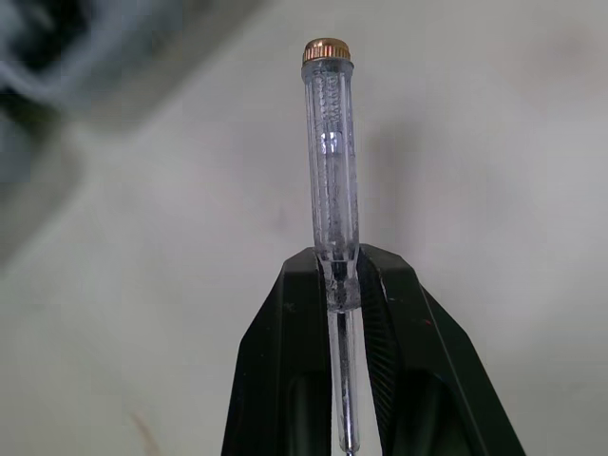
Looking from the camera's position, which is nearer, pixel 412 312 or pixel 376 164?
pixel 412 312

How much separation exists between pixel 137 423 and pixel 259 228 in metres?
0.08

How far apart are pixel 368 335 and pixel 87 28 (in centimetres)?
13.2

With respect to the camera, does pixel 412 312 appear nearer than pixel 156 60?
Yes

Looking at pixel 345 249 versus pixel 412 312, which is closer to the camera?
pixel 412 312

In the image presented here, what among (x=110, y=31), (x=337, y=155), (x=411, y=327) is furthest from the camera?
(x=110, y=31)

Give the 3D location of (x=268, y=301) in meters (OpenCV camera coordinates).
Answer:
(-0.007, 0.014, 0.074)

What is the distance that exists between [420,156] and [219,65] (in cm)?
7.6

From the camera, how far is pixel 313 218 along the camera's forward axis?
3.83 inches

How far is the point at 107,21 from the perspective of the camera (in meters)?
0.12

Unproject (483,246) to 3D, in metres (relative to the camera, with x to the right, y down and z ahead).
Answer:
(0.059, 0.006, 0.121)

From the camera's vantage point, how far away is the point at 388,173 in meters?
0.12

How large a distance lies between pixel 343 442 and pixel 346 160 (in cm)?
7.9

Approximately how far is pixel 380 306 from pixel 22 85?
13.5 cm

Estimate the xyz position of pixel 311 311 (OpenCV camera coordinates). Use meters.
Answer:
(0.001, 0.015, 0.068)

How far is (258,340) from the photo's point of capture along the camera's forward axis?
6.6 centimetres

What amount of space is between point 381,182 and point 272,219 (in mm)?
39

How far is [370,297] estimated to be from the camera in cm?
8.2

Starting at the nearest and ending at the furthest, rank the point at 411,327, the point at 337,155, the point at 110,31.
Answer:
the point at 411,327 → the point at 337,155 → the point at 110,31

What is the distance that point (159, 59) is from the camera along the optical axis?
0.429 feet

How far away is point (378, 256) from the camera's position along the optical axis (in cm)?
8.8

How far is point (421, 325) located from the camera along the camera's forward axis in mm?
65

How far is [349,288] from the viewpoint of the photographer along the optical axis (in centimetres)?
9.7
